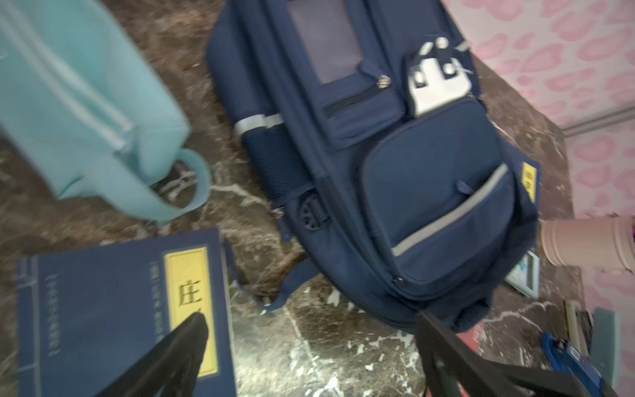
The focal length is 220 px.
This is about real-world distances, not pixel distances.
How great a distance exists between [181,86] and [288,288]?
0.716 ft

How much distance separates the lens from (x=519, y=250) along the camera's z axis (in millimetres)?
274

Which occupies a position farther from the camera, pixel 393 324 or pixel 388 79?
pixel 388 79

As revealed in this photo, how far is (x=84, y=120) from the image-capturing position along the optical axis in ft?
0.513

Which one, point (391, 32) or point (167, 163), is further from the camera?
point (391, 32)

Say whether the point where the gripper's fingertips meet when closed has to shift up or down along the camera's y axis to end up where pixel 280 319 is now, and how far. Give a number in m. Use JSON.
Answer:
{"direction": "down", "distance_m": 0.064}

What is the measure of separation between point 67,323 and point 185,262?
0.079 m

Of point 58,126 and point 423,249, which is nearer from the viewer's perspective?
point 58,126

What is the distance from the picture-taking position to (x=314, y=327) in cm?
24.0

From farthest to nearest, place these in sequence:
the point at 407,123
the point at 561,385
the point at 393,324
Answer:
1. the point at 407,123
2. the point at 393,324
3. the point at 561,385

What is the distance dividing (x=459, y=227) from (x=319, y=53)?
24.0 cm

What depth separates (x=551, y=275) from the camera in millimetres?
475

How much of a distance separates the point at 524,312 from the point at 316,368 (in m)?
0.430

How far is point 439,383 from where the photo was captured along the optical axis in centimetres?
8.0

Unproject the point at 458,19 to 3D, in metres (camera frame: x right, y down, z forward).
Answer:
(0.314, -0.352, 0.465)

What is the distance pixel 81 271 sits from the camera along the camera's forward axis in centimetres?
16.1

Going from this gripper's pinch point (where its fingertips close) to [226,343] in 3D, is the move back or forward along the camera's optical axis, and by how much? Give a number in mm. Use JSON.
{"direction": "forward", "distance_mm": 85}

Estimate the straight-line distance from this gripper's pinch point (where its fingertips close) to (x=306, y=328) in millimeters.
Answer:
163

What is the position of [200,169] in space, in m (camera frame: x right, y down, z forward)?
(-0.090, -0.022, 0.184)

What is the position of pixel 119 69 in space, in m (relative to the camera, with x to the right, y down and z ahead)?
(-0.120, -0.076, 0.141)

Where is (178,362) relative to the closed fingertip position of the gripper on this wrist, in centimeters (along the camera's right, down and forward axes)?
(-4.3, 0.1, -1.9)

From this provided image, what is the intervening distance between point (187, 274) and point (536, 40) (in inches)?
29.70

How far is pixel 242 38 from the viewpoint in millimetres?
209

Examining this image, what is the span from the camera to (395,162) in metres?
0.242

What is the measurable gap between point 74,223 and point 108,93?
0.099 meters

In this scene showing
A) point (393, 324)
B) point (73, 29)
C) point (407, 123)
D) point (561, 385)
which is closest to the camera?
point (73, 29)

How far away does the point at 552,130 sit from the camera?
0.607 metres
